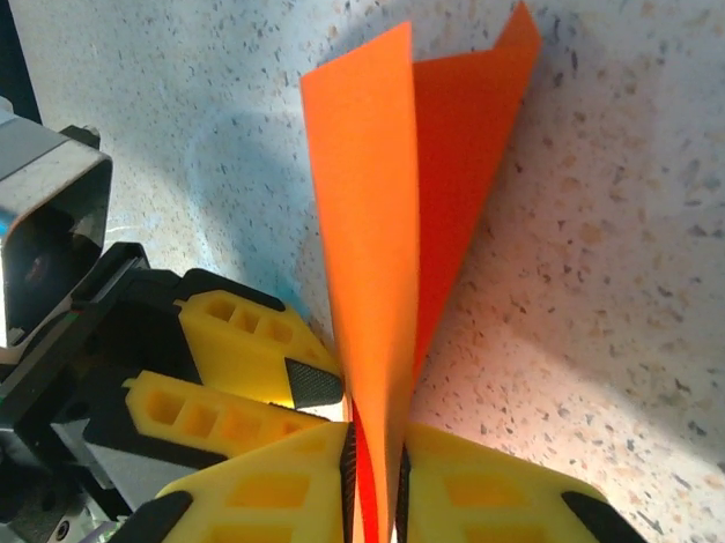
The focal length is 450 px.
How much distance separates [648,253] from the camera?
0.080m

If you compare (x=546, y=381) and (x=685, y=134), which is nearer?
(x=685, y=134)

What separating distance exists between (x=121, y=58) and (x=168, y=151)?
7.2 cm

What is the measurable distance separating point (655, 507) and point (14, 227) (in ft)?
0.483

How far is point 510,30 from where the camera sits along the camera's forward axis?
8.8cm

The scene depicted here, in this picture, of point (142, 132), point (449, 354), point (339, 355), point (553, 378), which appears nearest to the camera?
point (553, 378)

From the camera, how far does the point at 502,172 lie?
9.9 centimetres

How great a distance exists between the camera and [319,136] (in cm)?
13.0

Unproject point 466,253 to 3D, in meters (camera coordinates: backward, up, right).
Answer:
(-0.112, 0.004, 0.026)

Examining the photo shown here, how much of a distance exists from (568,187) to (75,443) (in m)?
0.142

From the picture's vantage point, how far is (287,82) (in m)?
0.150

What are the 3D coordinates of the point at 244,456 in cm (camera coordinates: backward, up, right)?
(-7.3, -3.0, -1.9)

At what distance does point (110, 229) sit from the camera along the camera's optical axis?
0.432 meters

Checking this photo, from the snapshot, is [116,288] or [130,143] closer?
[116,288]

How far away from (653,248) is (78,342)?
0.153 m

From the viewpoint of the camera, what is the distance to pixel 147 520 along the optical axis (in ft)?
0.185

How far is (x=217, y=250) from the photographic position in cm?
23.7
